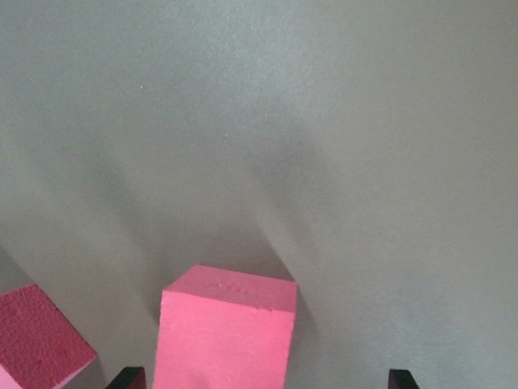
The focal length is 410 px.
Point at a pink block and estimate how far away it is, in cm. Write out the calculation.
Position in the image: (227, 321)
Edges: (159, 336), (287, 356)
Span in pixels = √((287 − 159)² + (356 − 336)²) = 130 px
True span ≈ 6.0 cm
Distance = focal length × true span ÷ span in pixels = 410 × 6.0 ÷ 130 = 18.9 cm
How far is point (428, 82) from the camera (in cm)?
22.9
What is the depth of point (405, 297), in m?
0.246
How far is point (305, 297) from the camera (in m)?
0.248
